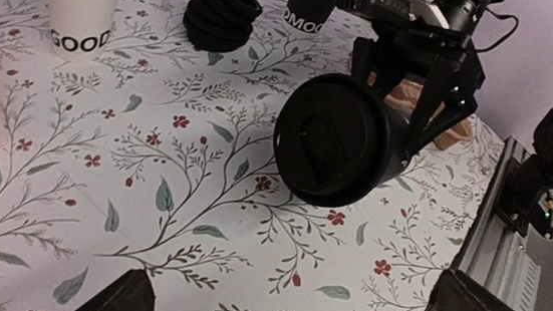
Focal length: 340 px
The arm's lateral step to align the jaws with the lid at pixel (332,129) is 0.024 m right.
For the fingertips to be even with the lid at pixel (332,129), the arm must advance 0.130 m.
